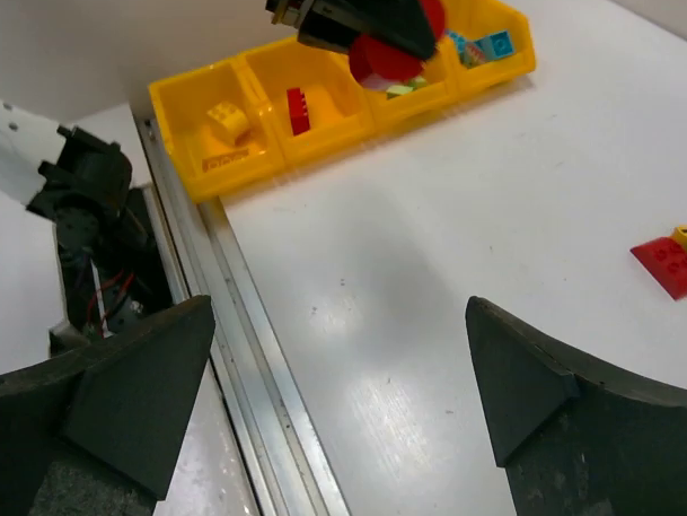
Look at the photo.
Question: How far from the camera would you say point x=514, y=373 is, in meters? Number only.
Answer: 0.10

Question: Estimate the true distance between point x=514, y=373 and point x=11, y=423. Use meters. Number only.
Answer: 0.10

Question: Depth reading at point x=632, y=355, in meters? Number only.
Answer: 0.38

